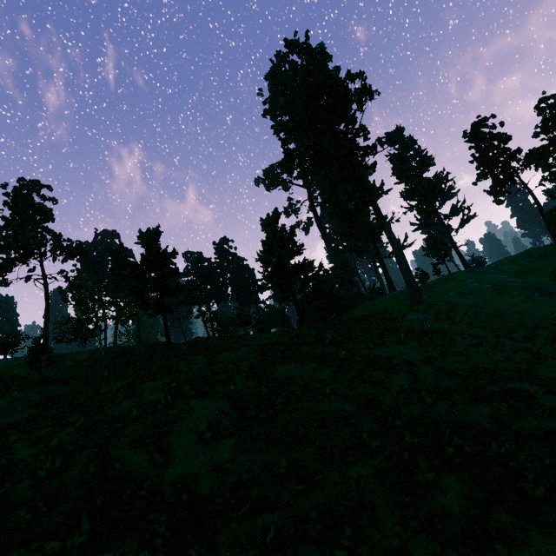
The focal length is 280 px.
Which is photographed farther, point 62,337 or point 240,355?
point 62,337

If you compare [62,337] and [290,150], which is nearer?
[290,150]

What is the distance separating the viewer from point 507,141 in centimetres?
4003

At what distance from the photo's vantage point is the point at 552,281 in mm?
34844

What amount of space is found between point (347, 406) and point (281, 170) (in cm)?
3873

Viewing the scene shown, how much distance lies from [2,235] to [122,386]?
1981 inches

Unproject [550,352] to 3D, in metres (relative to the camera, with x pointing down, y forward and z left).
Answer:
(5.12, 19.16, -18.77)

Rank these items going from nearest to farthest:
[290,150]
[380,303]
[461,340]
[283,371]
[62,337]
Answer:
[283,371], [461,340], [380,303], [290,150], [62,337]

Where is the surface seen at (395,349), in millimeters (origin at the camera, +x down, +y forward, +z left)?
(4935, 19141, -8105)

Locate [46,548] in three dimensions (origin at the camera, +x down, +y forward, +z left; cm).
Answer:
(618, 635, 529)

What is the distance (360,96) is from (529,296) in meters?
35.3

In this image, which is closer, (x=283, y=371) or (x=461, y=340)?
(x=283, y=371)

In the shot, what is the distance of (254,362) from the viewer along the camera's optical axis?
1772cm

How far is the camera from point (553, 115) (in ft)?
141

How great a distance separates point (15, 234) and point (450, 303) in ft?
208

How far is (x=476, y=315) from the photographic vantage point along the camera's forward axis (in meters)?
28.5

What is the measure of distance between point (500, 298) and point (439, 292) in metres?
8.25

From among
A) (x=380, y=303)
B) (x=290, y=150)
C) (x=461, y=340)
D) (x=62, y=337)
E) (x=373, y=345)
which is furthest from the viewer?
(x=62, y=337)

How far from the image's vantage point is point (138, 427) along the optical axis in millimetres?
11219

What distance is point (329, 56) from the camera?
143 feet

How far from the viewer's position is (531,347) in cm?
1991

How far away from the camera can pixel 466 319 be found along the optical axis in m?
28.5

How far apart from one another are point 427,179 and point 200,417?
65.1m
